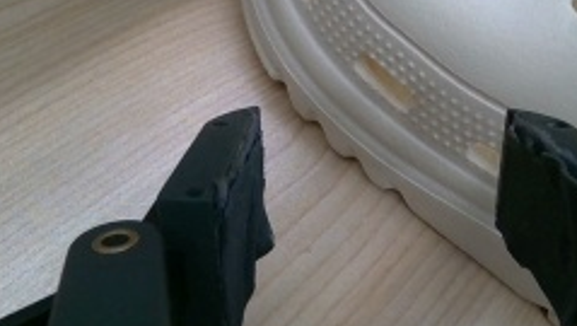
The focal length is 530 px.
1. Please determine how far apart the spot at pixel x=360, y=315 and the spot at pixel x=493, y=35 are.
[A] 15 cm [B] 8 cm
[B] 8 cm
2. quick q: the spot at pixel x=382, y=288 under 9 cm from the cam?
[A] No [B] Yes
[A] No
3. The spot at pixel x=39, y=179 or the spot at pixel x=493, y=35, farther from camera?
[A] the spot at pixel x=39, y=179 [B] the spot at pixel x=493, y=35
[A] the spot at pixel x=39, y=179
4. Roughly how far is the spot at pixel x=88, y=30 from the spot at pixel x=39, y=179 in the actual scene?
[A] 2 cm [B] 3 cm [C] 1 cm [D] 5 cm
[D] 5 cm
